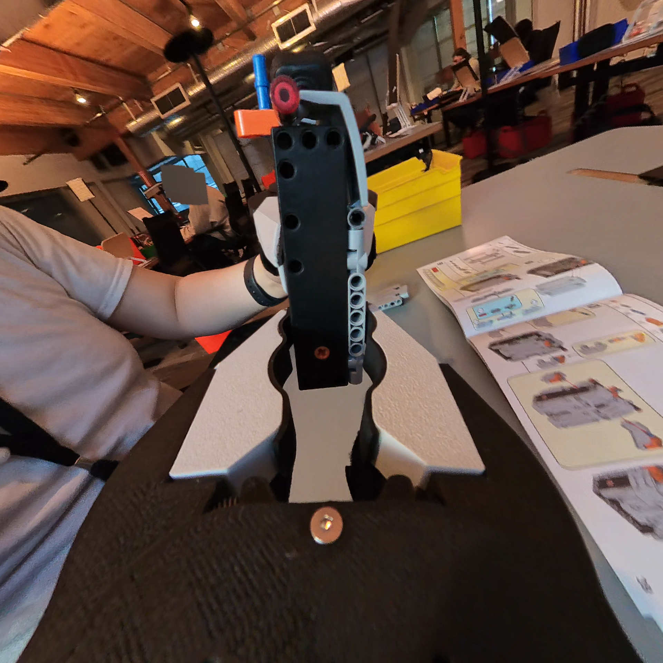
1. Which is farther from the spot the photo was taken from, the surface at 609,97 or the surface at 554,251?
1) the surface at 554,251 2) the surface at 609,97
2
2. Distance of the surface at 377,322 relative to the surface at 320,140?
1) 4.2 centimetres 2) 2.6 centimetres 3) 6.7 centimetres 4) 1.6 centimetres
3
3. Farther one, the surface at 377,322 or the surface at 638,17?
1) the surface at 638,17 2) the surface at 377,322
1
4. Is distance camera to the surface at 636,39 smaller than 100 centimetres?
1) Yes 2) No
2
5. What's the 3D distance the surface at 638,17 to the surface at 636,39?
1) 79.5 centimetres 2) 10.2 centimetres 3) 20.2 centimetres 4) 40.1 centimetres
3
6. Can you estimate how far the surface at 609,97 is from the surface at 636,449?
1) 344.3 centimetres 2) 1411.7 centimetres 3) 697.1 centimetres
1
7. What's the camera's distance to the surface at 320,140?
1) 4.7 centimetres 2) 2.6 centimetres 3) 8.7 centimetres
3
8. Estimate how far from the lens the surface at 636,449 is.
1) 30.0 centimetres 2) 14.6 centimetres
2
